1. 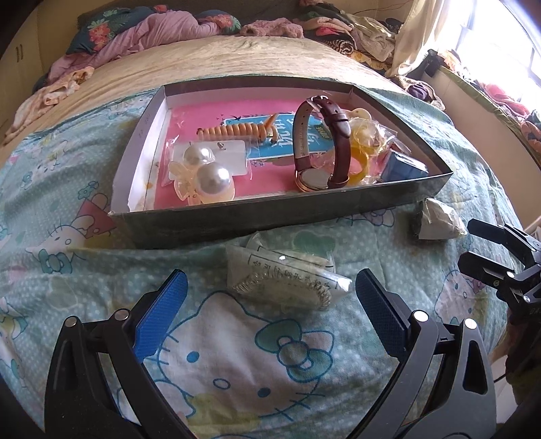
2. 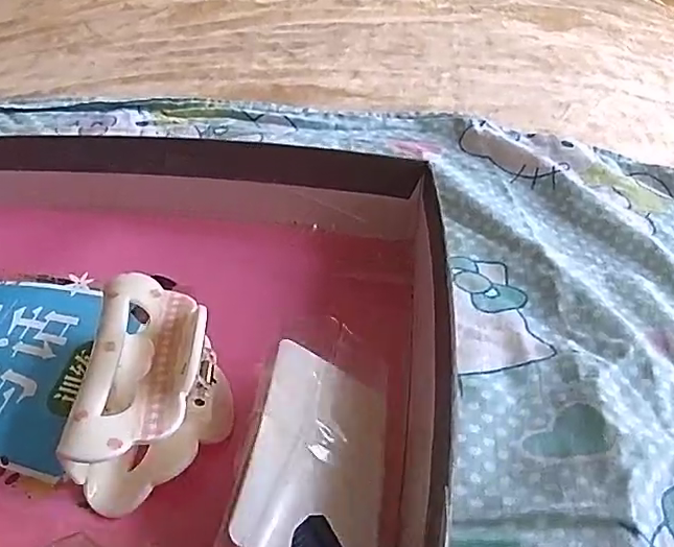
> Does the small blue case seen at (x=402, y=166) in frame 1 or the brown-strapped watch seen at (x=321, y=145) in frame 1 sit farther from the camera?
brown-strapped watch
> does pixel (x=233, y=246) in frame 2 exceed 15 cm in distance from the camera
Yep
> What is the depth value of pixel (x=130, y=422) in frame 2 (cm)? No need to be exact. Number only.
15
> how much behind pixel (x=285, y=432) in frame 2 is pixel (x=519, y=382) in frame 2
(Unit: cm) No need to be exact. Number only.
6
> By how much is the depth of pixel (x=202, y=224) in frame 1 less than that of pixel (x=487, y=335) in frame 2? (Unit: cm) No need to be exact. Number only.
12
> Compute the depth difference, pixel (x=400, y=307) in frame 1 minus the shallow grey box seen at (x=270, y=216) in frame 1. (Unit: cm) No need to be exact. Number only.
-5
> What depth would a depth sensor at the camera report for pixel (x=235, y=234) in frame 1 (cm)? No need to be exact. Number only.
12
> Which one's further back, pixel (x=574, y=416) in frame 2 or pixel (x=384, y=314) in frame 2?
pixel (x=384, y=314) in frame 2
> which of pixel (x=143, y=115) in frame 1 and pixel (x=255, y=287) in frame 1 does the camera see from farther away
pixel (x=143, y=115) in frame 1
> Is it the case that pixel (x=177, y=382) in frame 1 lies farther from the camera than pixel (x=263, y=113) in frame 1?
Nope
